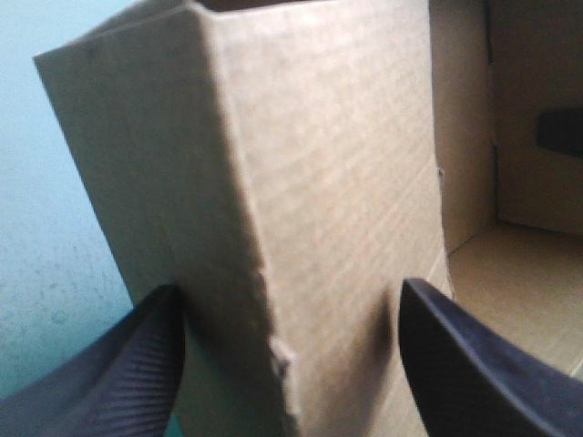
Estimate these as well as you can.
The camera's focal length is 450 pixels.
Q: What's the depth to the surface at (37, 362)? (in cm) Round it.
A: 31 centimeters
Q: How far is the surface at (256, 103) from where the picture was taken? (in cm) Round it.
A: 8 centimeters
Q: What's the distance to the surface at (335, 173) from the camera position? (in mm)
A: 101 millimeters
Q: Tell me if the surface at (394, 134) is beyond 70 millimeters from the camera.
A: yes
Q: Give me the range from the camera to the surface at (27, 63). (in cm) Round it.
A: 42 centimeters
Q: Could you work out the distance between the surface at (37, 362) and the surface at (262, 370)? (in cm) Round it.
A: 28 centimeters
